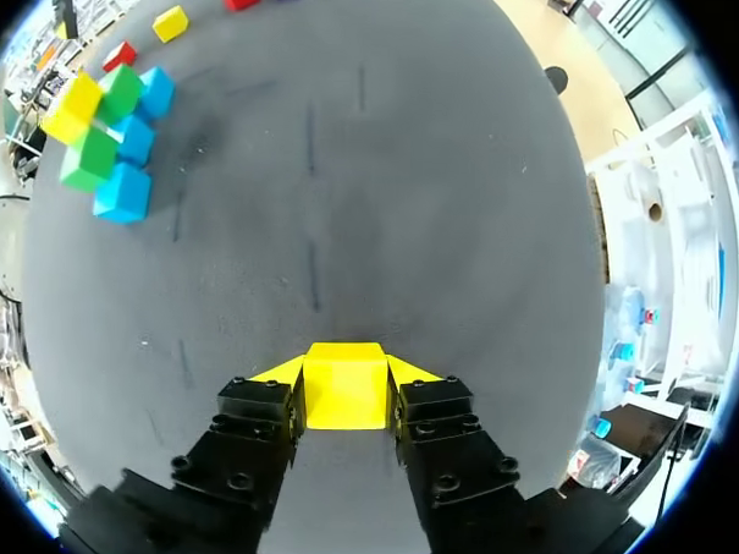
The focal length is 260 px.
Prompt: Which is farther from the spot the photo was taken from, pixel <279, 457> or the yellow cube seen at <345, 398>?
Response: The yellow cube seen at <345, 398>

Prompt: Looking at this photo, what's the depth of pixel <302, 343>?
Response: 12.7 centimetres

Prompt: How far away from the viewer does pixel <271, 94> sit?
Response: 12.7 centimetres

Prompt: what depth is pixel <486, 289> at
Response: 13.5 centimetres

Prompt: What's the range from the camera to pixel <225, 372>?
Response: 12.2 centimetres

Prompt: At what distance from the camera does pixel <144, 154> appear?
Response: 11.3 centimetres

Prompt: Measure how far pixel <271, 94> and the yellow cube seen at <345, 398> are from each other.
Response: 17.4 centimetres

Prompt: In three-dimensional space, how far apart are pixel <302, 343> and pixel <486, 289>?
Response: 10.4 centimetres

